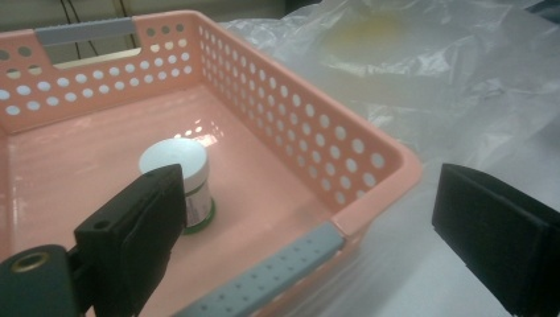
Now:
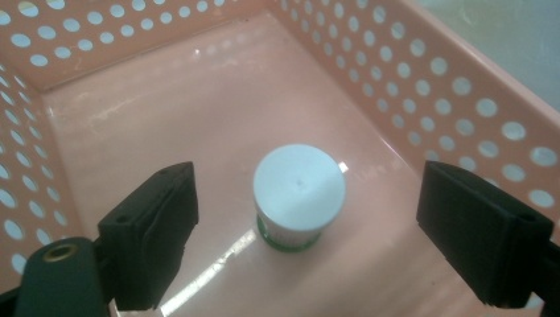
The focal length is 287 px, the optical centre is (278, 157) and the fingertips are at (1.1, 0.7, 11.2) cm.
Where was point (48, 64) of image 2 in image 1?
[19, 113]
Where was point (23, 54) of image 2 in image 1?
[1, 105]
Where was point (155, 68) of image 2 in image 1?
[105, 119]
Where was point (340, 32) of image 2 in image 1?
[253, 99]
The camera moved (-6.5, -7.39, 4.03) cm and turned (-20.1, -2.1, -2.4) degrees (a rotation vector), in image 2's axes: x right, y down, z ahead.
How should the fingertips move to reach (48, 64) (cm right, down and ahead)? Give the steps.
Match in image 1: (19, 113)
Lens distortion: small
Corrected for the turn = (19, 113) rotated by (20.1, 2.1, 2.4) degrees = (10, -10)
Shift in y = -10 - 64 = -74 px
Pixels from centre = -10 - 157 = -167 px
Depth = (focal length · move down - pixels from centre · move ahead) / shift = (287 · (-7.39) - (-167) · 4.03) / (-74) = (-2120.93 - (-673.01)) / (-74) = -1447.92 / (-74) = 19.6 cm
Right of the camera ≈ -15.9 cm
Down from the camera ≈ -6.5 cm
From the fingertips = (right, down, depth) - fingertips = (-15.9, -6.5, 19.6) - (1.1, 0.7, 11.2) = (-17.0, -7.2, 8.4) cm
Between the fingers? no
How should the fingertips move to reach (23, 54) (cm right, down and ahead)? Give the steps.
Match in image 1: (1, 105)
Lens distortion: small
Corrected for the turn = (1, 105) rotated by (20.1, 2.1, 2.4) degrees = (-12, -20)
Shift in y = -20 - 54 = -74 px
Pixels from centre = -20 - 157 = -177 px
Depth = (focal length · move down - pixels from centre · move ahead) / shift = (287 · (-7.39) - (-177) · 4.03) / (-74) = (-2120.93 - (-713.31)) / (-74) = -1407.62 / (-74) = 19.0 cm
Right of the camera ≈ -17.1 cm
Down from the camera ≈ -6.9 cm
From the fingertips = (right, down, depth) - fingertips = (-17.1, -6.9, 19.0) - (1.1, 0.7, 11.2) = (-18.2, -7.6, 7.8) cm
Between the fingers? no
